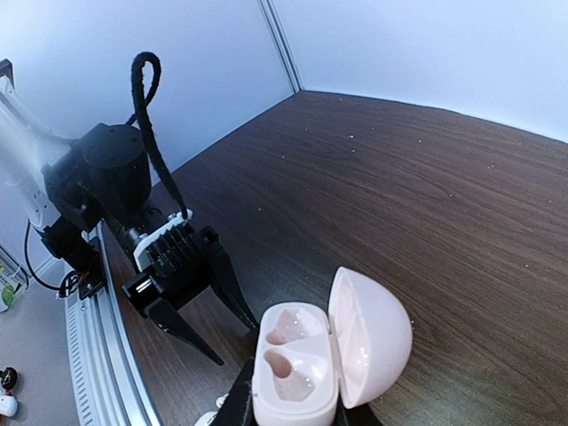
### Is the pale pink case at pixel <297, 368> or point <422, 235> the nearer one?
pale pink case at pixel <297, 368>

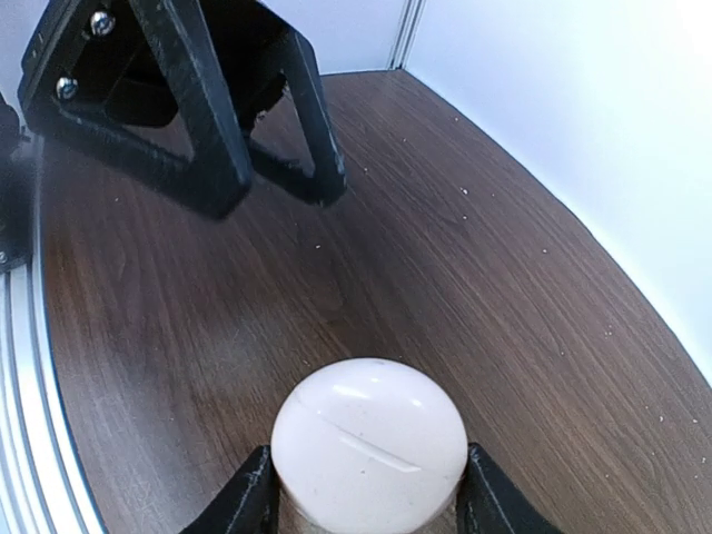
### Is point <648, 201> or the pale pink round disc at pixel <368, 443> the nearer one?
pale pink round disc at pixel <368, 443>

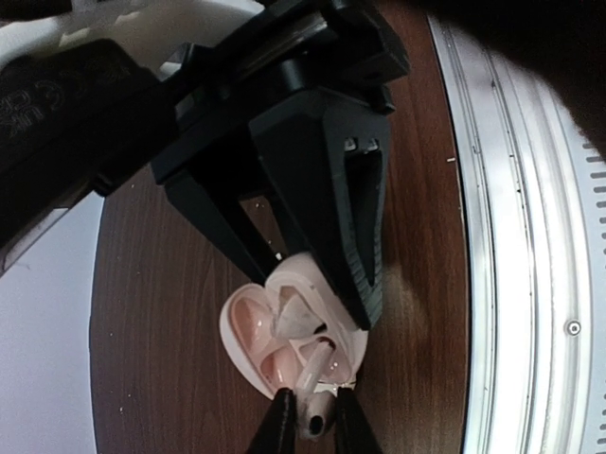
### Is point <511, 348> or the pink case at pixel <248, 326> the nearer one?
pink case at pixel <248, 326>

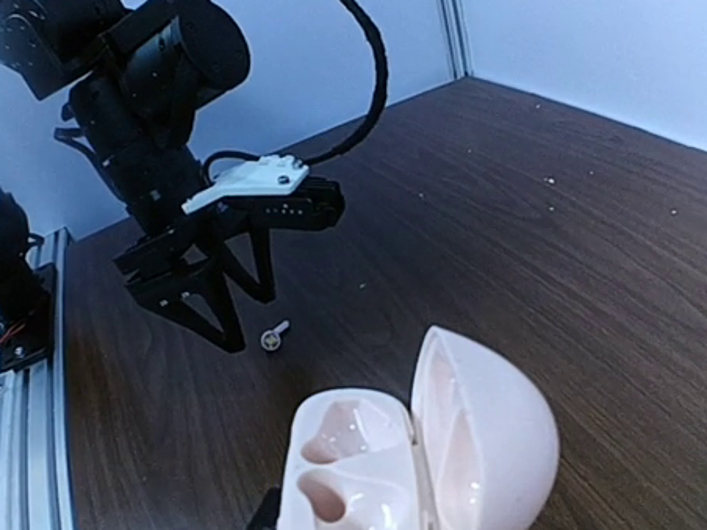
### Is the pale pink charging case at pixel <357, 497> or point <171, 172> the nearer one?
pale pink charging case at pixel <357, 497>

